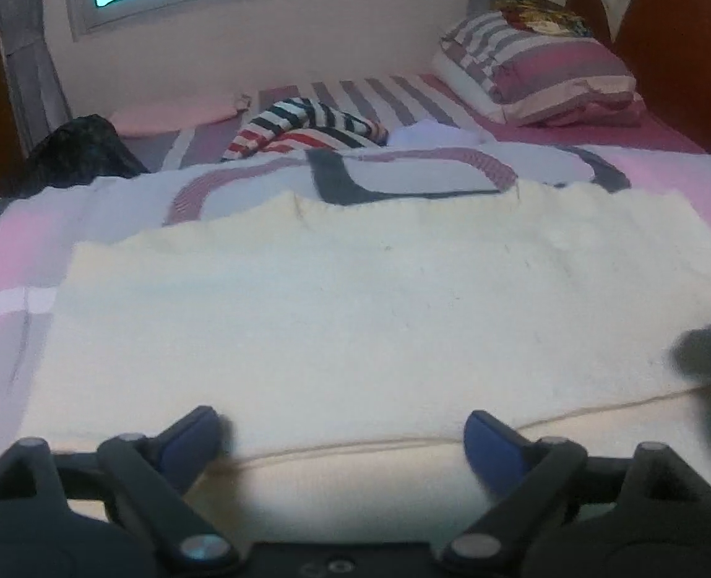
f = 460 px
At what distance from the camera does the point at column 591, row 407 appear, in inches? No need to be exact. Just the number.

6

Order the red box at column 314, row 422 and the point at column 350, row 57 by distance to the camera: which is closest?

Not in view.

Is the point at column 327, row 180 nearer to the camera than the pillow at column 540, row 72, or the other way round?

point at column 327, row 180

